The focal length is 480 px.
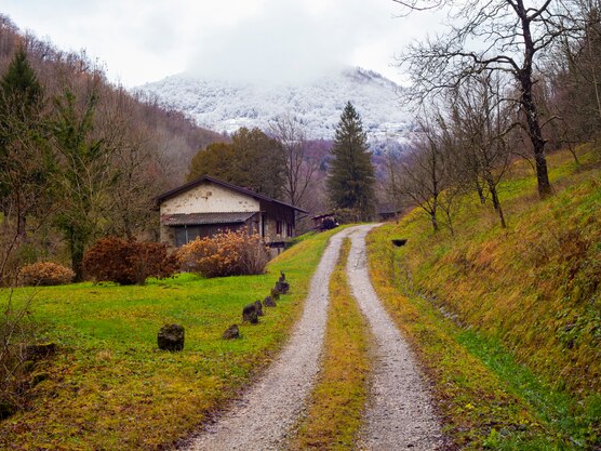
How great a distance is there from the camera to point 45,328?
481 inches

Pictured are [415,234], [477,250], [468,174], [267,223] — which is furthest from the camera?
[267,223]

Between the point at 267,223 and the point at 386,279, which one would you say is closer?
the point at 386,279

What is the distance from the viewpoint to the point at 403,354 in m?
12.0

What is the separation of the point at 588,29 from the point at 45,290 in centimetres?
2174

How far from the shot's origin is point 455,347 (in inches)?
476

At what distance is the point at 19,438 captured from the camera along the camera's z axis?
6.35 m

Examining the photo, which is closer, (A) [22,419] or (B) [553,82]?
(A) [22,419]

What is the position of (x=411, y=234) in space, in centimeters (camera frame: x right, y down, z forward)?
(923, 72, 3984)

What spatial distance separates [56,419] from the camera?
705 centimetres

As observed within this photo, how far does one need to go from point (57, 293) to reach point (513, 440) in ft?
61.6

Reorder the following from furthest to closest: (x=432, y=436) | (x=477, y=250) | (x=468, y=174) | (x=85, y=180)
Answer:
(x=85, y=180)
(x=468, y=174)
(x=477, y=250)
(x=432, y=436)

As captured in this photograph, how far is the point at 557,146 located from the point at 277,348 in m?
33.6

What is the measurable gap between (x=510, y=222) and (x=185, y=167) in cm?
6307

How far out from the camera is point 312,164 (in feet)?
259

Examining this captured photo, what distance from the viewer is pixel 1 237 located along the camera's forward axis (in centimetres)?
1275

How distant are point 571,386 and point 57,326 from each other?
1189 cm

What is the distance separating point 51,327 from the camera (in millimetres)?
12415

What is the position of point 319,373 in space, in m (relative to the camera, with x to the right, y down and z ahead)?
(0.41, 3.21, 10.43)

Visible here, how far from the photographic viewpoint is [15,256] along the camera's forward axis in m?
22.0

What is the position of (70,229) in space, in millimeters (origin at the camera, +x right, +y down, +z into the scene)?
(-13300, 250, 28106)

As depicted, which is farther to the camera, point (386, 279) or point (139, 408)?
point (386, 279)

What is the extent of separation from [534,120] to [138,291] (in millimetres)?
17817
